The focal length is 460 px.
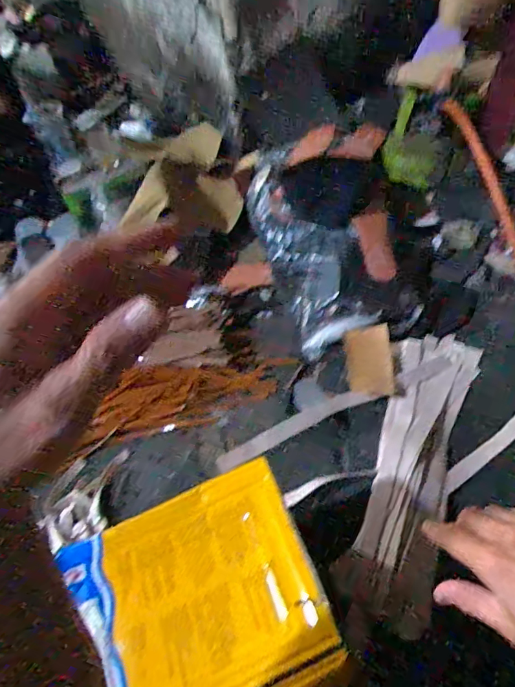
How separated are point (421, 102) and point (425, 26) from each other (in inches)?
5.87

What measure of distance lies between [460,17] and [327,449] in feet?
3.088

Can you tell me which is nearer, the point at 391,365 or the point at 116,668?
the point at 116,668

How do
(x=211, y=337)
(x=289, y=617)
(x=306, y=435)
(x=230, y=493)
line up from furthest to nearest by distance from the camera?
(x=211, y=337) → (x=306, y=435) → (x=230, y=493) → (x=289, y=617)

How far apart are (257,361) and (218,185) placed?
0.457 meters

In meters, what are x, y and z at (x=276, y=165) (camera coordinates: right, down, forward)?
(0.043, -0.394, 1.013)

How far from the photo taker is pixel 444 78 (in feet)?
3.379

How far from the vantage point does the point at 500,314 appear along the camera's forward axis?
3.046ft

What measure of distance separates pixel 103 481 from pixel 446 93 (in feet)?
3.610

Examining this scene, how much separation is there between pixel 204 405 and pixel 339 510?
0.354m

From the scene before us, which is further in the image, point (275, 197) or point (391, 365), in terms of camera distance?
point (275, 197)

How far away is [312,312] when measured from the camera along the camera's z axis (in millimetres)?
974

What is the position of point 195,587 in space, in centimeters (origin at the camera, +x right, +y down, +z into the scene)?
(-6.4, 25.2, 48.0)

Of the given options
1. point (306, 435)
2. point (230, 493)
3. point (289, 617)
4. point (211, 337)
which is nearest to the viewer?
point (289, 617)

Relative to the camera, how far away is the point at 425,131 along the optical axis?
105.8 centimetres

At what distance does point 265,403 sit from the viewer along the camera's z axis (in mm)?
969

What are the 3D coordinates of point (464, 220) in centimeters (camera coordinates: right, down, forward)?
(46.3, -27.4, 100.9)

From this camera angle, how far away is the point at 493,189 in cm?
99.3

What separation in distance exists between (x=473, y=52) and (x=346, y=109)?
0.986ft

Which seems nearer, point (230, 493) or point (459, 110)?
point (230, 493)

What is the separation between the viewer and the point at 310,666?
0.409 meters

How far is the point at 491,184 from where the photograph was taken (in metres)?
0.996

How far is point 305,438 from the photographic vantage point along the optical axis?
81.5 centimetres
